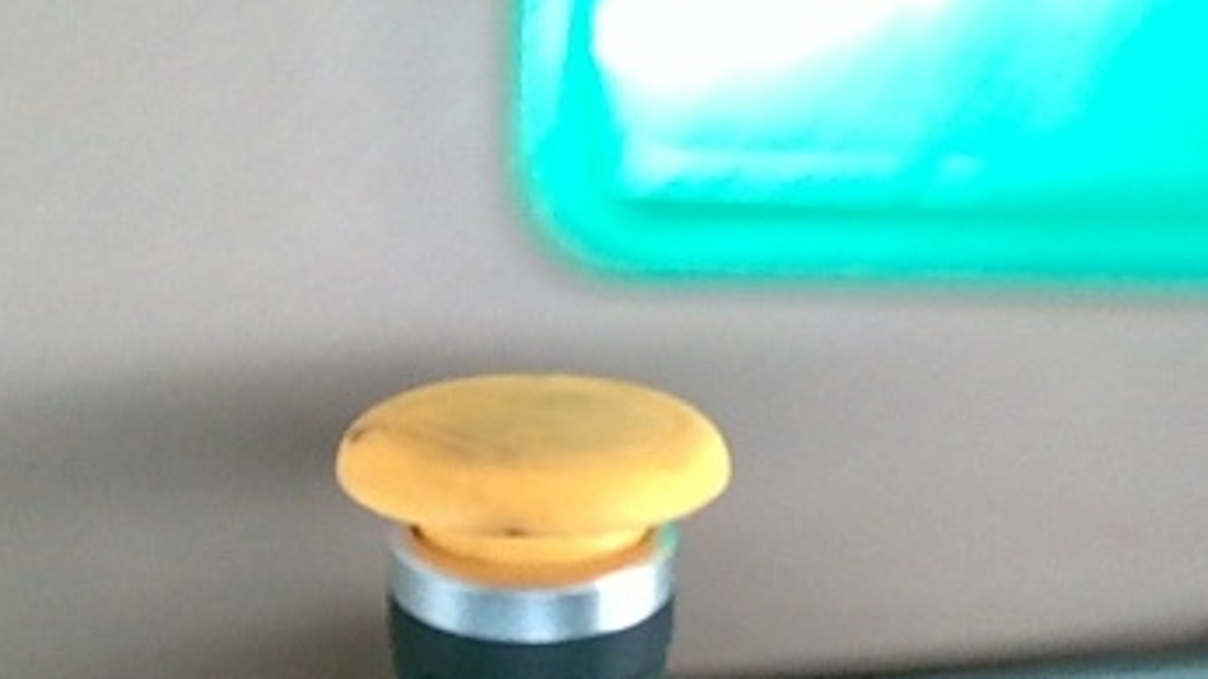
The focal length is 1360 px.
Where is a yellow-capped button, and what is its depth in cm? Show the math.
Position in the image: (526, 477)
Opposite edges: (337, 479), (726, 479)
Size in the image = 726 − 337 = 389 px
Actual size ≈ 4.1 cm
Depth = focal length × actual size / size in the image = 1360 × 4.1 / 389 = 14.3 cm
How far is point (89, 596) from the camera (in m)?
0.32
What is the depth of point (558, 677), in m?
0.13
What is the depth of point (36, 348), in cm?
31.5
